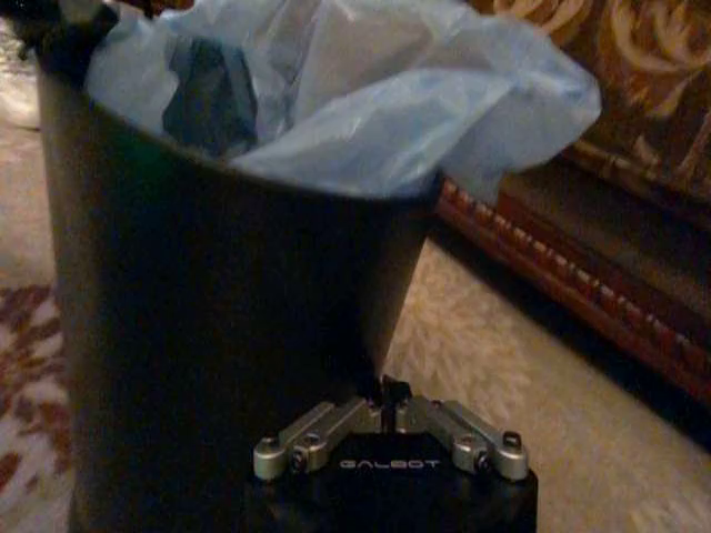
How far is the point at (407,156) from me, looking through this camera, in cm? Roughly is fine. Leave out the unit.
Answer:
16
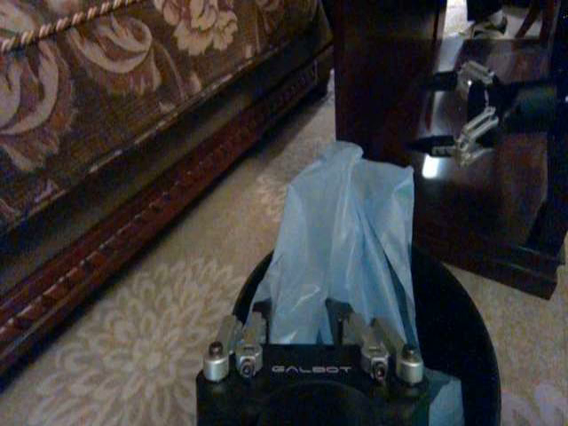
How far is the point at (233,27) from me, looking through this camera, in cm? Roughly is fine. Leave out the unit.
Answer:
70
